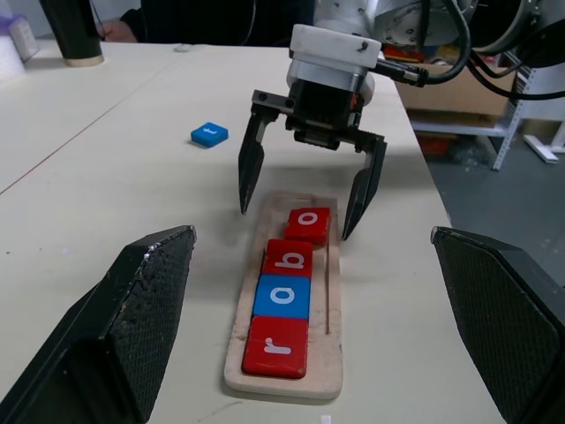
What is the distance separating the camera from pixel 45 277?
0.793 ft

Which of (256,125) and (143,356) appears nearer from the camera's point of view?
(143,356)

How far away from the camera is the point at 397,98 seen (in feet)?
1.717

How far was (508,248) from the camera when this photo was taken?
7.6 cm

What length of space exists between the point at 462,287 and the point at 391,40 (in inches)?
8.89

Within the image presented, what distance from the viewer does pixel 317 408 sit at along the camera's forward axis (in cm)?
18.0

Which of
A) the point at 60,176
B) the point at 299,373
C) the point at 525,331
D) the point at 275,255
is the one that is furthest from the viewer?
the point at 60,176

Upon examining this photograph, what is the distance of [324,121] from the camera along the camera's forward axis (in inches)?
9.09

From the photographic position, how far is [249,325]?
0.208 meters

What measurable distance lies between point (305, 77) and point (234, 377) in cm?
18.2

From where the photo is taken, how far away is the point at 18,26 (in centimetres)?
60.5

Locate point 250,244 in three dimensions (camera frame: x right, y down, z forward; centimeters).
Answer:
(-2.6, 2.5, 27.2)

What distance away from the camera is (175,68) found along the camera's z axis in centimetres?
63.0

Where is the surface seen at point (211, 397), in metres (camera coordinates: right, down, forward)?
(-0.039, 0.101, 0.186)

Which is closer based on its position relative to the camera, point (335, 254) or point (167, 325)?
point (167, 325)

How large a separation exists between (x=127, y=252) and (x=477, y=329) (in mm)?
81

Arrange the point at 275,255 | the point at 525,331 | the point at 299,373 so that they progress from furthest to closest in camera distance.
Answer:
the point at 275,255 → the point at 299,373 → the point at 525,331

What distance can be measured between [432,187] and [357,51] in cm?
18.3

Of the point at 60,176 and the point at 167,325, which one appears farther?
the point at 60,176

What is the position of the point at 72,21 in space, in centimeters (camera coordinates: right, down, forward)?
(-35.4, -31.9, 57.3)

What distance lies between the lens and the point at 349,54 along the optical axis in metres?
0.205

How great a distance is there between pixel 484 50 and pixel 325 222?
204mm
